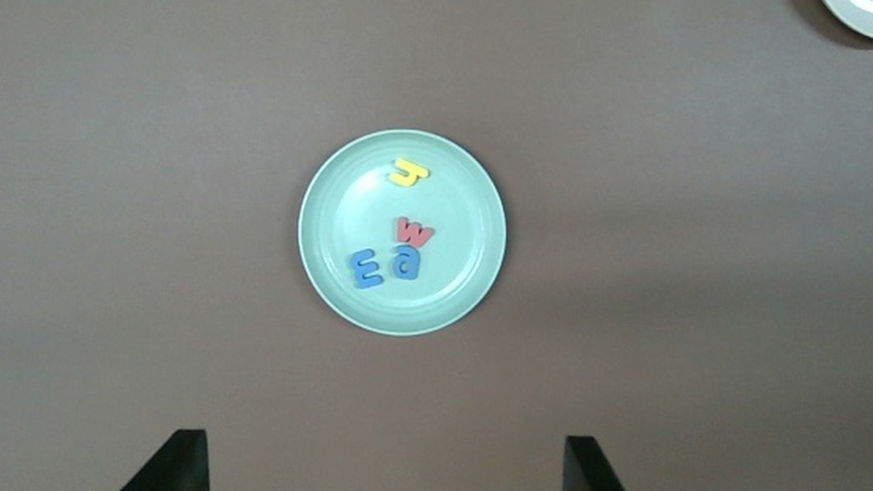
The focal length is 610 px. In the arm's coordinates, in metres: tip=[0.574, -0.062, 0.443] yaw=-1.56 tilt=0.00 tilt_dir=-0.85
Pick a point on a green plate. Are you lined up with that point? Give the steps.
Green plate: at (403, 232)
Going straight down, the gripper lands at: (414, 261)
Error right in the picture ≈ -0.011 m
Error up in the picture ≈ 0.028 m
Picture right, in the arm's axes = (cos(yaw), sin(yaw)) = (cos(-1.56), sin(-1.56)) = (0.011, -1.000)
Picture up, in the arm's axes = (-sin(yaw), cos(yaw)) = (1.000, 0.011)
Move = error right · picture right + error up · picture up = -0.011 · (0.011, -1.000) + 0.028 · (1.000, 0.011) = (0.028, 0.011) m
Goal = tip + move = (0.574, -0.062) + (0.028, 0.011) = (0.602, -0.051) m
Distance to move = √(0.028² + 0.011²) = 0.030 m
Lined up (within 0.02 m)? 0.030 ≥ 0.02, so no
